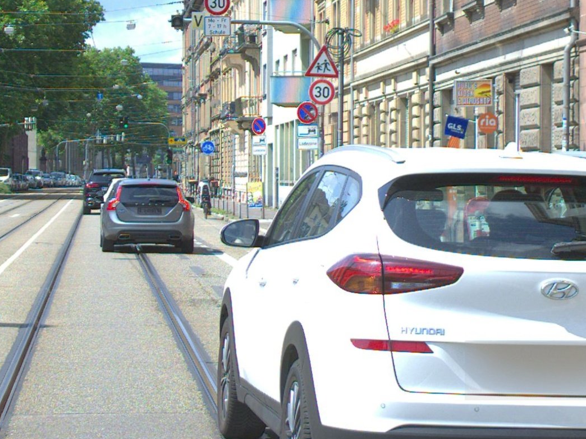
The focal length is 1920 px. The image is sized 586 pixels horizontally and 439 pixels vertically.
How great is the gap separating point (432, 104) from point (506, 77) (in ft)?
26.4

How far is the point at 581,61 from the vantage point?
30.4 meters

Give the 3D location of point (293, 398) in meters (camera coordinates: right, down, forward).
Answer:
(0.00, 0.81, 8.75)

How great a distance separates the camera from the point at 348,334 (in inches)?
294

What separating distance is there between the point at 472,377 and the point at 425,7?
132ft

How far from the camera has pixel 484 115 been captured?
39601mm

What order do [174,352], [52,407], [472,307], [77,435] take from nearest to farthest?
[472,307] < [77,435] < [52,407] < [174,352]

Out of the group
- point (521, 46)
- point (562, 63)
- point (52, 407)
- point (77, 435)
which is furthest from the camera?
point (521, 46)

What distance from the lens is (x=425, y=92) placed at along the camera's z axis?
46.9 m

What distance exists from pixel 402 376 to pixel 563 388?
62 centimetres

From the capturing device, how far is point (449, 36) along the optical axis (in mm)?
43230

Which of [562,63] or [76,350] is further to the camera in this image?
[562,63]

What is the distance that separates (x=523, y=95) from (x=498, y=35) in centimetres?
252

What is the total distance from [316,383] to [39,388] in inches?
223

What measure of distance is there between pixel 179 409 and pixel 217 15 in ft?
103

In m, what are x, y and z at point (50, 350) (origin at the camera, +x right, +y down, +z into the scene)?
(-2.07, 1.11, 16.36)

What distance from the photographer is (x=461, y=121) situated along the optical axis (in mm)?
42440

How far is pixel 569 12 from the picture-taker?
32.0m

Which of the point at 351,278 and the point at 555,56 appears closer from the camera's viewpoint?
the point at 351,278

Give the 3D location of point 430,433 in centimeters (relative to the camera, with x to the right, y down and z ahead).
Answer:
(51, 79, 719)

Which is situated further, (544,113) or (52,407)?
(544,113)

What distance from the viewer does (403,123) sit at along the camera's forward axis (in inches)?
1985

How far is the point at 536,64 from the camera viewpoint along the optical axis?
113 ft
